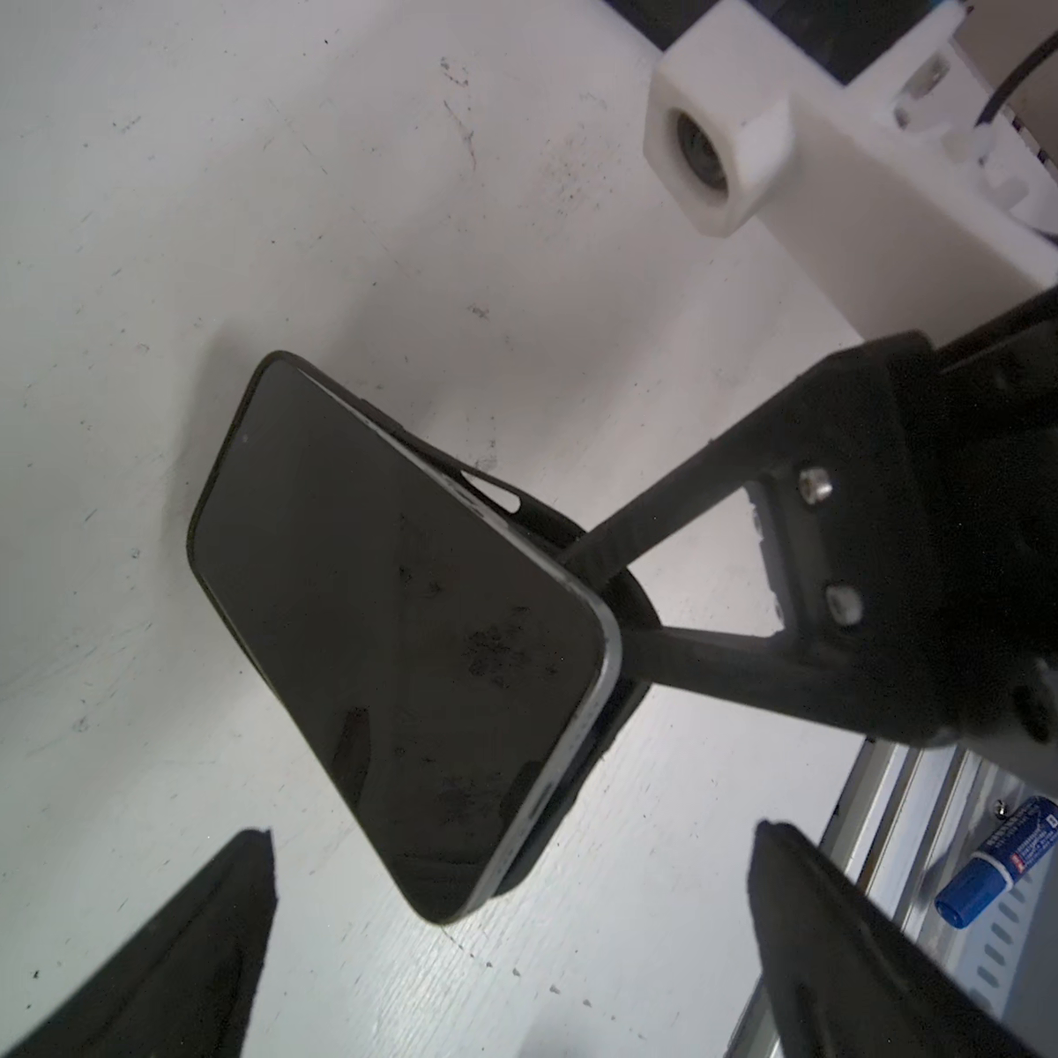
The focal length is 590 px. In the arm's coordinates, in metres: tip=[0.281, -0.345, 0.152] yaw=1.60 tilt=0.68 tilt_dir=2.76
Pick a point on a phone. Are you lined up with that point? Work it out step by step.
Phone: at (434, 651)
Where the gripper would land, going straight down: (485, 812)
Error right in the image ≈ -0.008 m
Error up in the image ≈ 0.029 m
Image right, in the arm's axes = (cos(yaw), sin(yaw)) = (cos(1.60), sin(1.60)) = (-0.029, 1.000)
Image up, in the arm's axes = (-sin(yaw), cos(yaw)) = (-1.000, -0.029)
Move = error right × image right + error up × image up = -0.008 × (-0.029, 1.000) + 0.029 × (-1.000, -0.029) = (-0.029, -0.009) m
Goal = tip + move = (0.281, -0.345) + (-0.029, -0.009) = (0.252, -0.354) m
Length of the move = √((-0.029)² + (-0.009)²) = 0.030 m
Lined up (within 0.02 m)? 0.030 ≥ 0.02, so no
